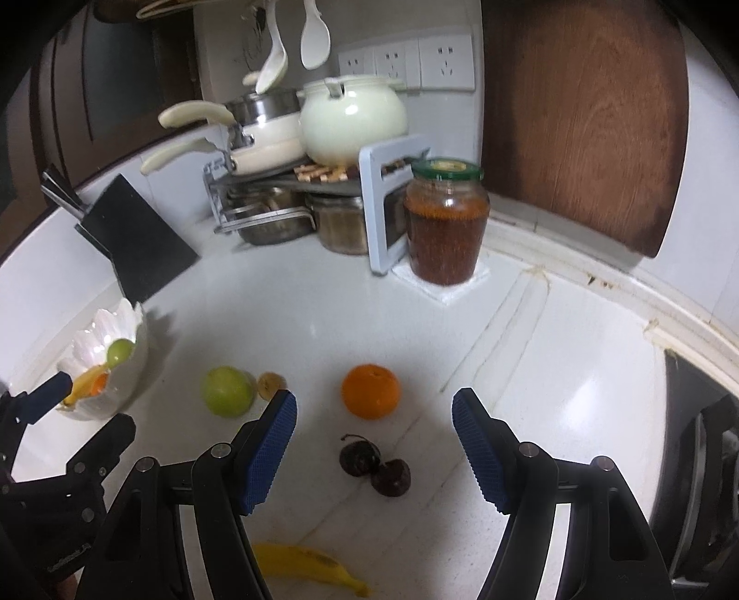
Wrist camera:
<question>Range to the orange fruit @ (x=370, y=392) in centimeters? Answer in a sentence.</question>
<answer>Looking through the camera, the orange fruit @ (x=370, y=392) is about 21.1cm away.</answer>
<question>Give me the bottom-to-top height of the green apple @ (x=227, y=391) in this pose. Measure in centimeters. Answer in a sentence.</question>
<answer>The green apple @ (x=227, y=391) stands 4.2cm high.</answer>
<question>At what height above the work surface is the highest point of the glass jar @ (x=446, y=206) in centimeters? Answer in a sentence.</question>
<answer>Measured up from the work surface, the highest point of the glass jar @ (x=446, y=206) is at 14.5cm.</answer>
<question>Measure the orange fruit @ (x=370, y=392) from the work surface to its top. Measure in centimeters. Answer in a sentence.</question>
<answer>In this pose, the height of the orange fruit @ (x=370, y=392) is 3.7cm.</answer>
